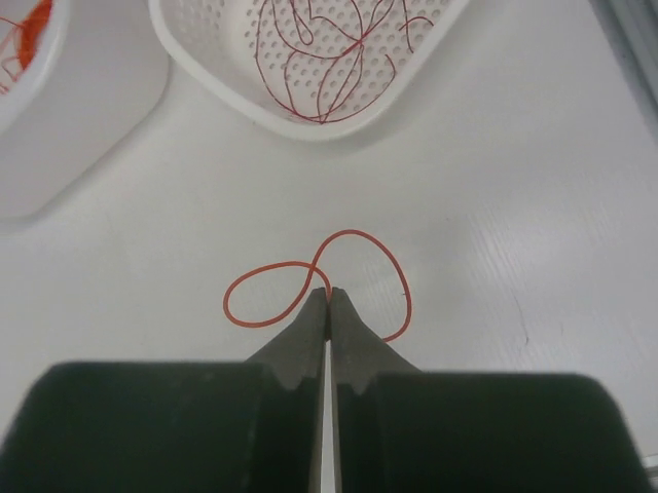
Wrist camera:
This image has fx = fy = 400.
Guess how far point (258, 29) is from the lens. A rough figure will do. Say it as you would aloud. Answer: Thirty-nine centimetres.
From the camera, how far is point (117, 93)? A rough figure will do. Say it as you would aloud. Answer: Thirty-seven centimetres.
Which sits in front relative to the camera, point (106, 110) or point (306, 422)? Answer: Point (306, 422).
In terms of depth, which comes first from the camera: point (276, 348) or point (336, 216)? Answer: Point (276, 348).
